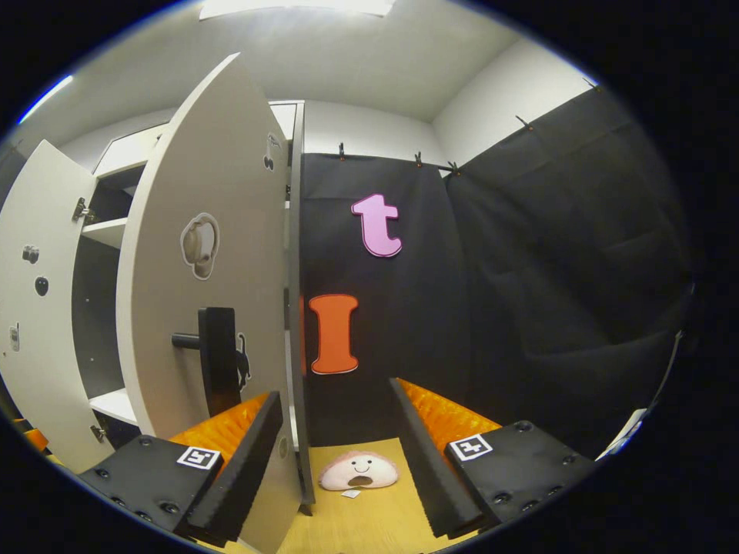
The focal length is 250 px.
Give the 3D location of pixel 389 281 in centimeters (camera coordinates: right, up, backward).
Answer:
(7.0, -1.7, -86.3)

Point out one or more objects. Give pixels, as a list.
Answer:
- small pink plush toy (359,472)
- dark handle (215,357)

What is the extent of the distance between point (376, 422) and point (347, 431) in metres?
0.110

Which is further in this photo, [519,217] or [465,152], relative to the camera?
[465,152]

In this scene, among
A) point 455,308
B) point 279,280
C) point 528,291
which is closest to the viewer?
point 279,280

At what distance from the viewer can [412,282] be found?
886 mm

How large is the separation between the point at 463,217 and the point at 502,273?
1.100ft

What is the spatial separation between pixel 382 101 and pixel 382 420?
2445 mm

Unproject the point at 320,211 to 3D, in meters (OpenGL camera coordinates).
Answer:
(-0.173, 0.276, -0.861)

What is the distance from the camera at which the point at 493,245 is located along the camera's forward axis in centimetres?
86.8

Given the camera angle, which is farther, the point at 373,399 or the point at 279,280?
the point at 373,399

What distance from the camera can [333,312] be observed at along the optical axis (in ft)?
2.557

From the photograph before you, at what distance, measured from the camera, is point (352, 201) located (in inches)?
35.83

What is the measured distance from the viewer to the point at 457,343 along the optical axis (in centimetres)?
87.6

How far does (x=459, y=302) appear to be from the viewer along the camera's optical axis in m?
0.915

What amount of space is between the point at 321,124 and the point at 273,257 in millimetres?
1674

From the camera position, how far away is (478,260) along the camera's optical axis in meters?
0.922

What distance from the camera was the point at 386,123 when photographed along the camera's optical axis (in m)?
1.609
